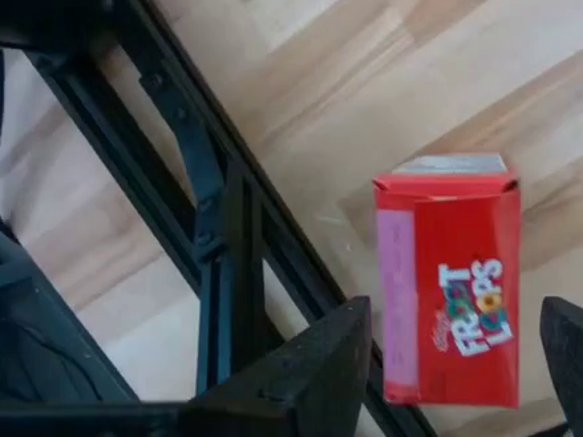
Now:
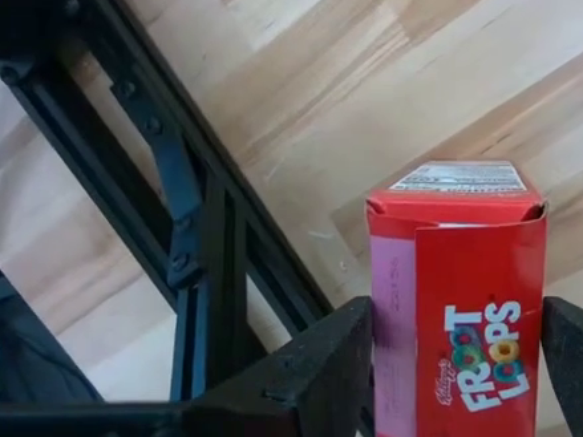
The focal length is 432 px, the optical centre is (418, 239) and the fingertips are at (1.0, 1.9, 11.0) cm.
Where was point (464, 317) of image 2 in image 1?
[455, 274]
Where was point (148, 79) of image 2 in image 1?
[174, 72]
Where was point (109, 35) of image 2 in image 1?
[139, 31]
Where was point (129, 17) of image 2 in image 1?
[156, 16]
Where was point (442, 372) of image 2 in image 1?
[439, 322]
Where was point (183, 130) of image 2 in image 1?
[206, 121]
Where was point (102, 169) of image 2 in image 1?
[128, 155]
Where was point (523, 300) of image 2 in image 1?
[503, 259]
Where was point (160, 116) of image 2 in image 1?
[185, 107]
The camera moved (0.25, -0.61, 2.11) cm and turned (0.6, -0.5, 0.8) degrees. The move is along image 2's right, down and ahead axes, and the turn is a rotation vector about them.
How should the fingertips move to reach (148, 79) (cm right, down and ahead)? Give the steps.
Same point in image 1: (174, 72)
Lens distortion: small
With the camera's turn undone = (174, 72) rotated by (-0.6, 0.5, -0.8) degrees = (178, 81)
Parallax in x = 178 − 148 = 30 px
Pixels from centre = 178 − 418 = -240 px
Depth = (focal length × move right − pixels from centre × move ahead) ÷ parallax = (432 × 0.25 − (-240) × 2.11) ÷ 30 = (108 − (-506.4)) ÷ 30 = 614.4 ÷ 30 = 20.5 cm
Right of the camera ≈ -13.0 cm
Down from the camera ≈ -7.7 cm
Offset = (right, down, depth) − fingertips = (-13.0, -7.7, 20.5) − (1.0, 1.9, 11.0) = (-14.0, -9.6, 9.5) cm
If I closed now, would that point be between the fingertips? no
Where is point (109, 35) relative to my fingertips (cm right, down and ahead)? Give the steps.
Same point in image 1: (139, 31)
Lens distortion: small
With the camera's turn undone = (139, 31) rotated by (-0.6, 0.5, -0.8) degrees = (143, 42)
Parallax in x = 143 − 109 = 34 px
Pixels from centre = 143 − 418 = -275 px
Depth = (focal length × move right − pixels from centre × move ahead) ÷ parallax = (432 × 0.25 − (-275) × 2.11) ÷ 34 = (108 − (-580.25)) ÷ 34 = 688.25 ÷ 34 = 20.2 cm
Right of the camera ≈ -14.7 cm
Down from the camera ≈ -9.7 cm
Offset = (right, down, depth) − fingertips = (-14.7, -9.7, 20.2) − (1.0, 1.9, 11.0) = (-15.7, -11.6, 9.2) cm
If I closed now, would that point be between the fingertips? no
